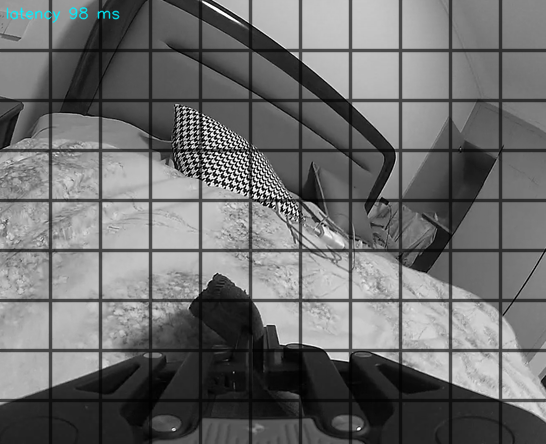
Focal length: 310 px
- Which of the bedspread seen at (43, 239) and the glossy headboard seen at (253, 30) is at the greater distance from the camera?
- The glossy headboard is farther.
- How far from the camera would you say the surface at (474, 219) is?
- I'd say 242.2 centimeters.
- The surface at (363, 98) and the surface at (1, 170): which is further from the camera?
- The surface at (363, 98), I'd say.
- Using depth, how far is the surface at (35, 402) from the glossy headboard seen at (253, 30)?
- 133.8 centimeters or so.
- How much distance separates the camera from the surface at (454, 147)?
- Depth: 269.4 centimeters.
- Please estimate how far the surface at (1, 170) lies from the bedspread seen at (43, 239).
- Looks like 14.9 centimeters.
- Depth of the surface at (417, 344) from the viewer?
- About 49.0 centimeters.
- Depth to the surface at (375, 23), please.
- The depth is 155.8 centimeters.
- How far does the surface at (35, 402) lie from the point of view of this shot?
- Looks like 4.8 centimeters.
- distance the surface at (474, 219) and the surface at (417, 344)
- About 251.6 centimeters apart.
